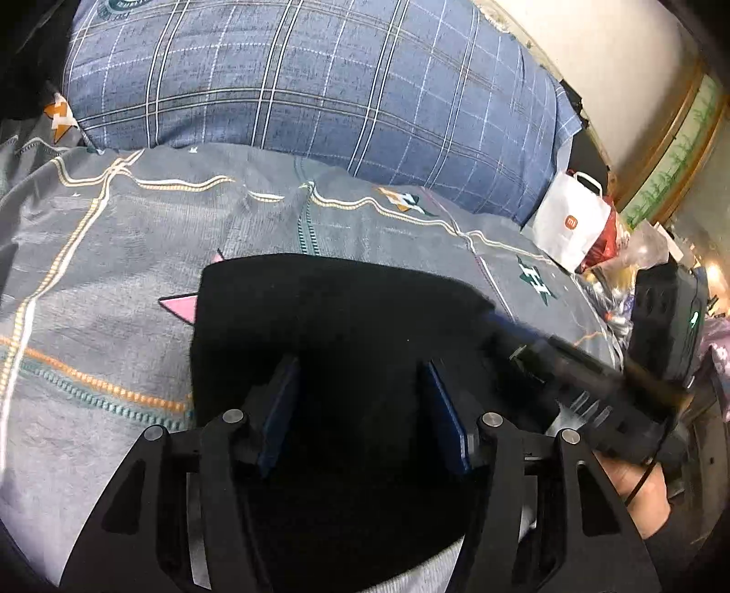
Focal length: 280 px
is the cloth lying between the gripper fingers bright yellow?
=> no, it's black.
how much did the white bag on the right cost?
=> i can't tell what it cost from a photo.
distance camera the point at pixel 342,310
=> From the viewpoint of this photo, the point at pixel 342,310 is 0.149 m away.
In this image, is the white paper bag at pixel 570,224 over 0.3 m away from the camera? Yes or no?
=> yes
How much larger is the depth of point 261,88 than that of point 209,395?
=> Along the viewing axis, point 261,88 lies beyond point 209,395 by 0.172 m.
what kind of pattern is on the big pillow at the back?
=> it has a plaid pattern of crossing light and dark lines.
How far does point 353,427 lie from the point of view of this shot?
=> Seen from the camera, point 353,427 lies at a depth of 0.112 m.
